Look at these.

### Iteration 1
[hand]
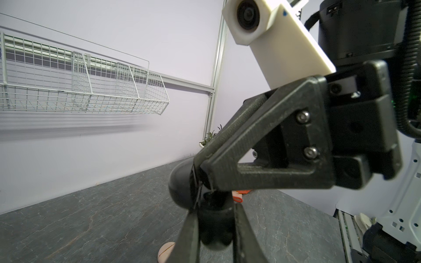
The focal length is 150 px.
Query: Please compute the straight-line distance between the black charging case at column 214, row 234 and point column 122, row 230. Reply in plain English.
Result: About 0.422 meters, straight-line.

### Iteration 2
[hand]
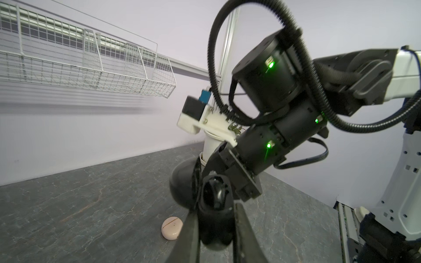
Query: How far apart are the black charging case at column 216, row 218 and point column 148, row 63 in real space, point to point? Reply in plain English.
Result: It's about 0.616 meters.

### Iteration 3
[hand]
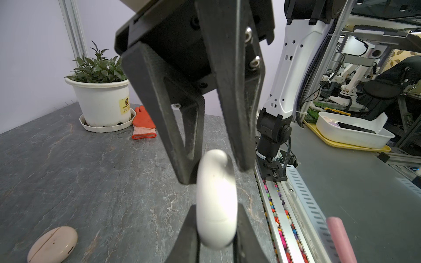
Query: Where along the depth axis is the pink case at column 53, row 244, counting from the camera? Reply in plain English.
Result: 0.206 meters or so.
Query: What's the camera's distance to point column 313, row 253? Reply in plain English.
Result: The camera is 0.261 meters from point column 313, row 253.
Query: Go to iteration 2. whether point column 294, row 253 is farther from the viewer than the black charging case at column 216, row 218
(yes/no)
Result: yes
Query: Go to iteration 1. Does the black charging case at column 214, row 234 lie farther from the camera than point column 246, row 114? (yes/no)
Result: no
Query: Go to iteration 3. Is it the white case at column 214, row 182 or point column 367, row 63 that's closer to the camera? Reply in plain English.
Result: Closer: the white case at column 214, row 182
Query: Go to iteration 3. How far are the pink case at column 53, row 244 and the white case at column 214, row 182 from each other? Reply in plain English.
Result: 0.290 meters or so.
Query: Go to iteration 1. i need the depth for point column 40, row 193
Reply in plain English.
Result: Estimated at 0.424 meters.
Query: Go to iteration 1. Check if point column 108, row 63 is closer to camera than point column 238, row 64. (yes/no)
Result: yes
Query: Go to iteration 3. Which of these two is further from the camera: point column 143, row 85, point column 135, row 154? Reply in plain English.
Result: Point column 135, row 154 is the more distant one.
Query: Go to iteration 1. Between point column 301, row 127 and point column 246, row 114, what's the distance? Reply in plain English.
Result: Somewhere around 0.036 meters.
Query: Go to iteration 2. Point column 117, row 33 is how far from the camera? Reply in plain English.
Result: Somewhere near 0.461 meters.
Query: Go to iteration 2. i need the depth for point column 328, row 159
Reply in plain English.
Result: The camera is 0.646 meters from point column 328, row 159.
